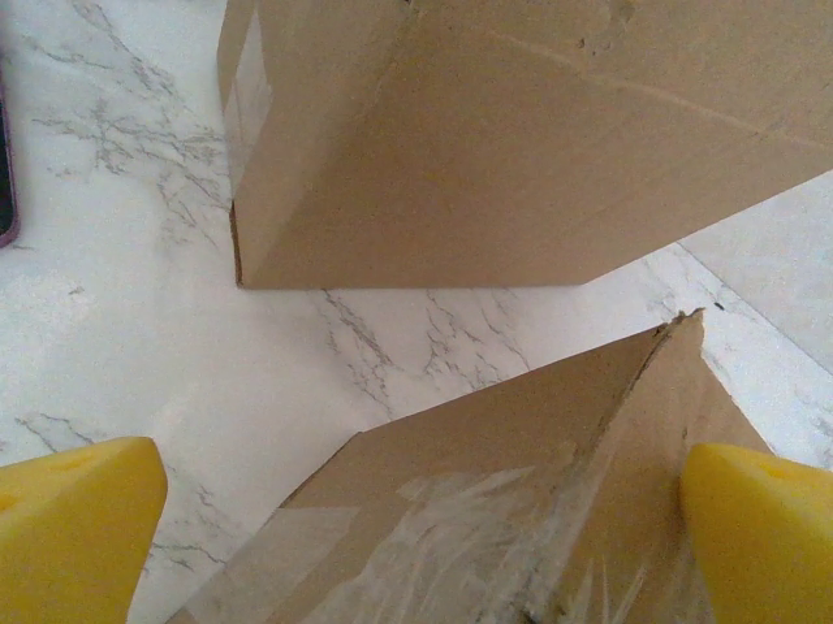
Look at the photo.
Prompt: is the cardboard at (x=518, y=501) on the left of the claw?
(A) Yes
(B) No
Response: B

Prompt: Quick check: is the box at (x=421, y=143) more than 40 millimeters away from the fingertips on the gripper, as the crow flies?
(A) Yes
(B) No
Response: A

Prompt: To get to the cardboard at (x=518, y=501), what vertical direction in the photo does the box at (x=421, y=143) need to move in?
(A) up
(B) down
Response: B

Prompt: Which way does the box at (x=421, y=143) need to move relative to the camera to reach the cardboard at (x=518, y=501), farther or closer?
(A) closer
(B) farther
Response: A

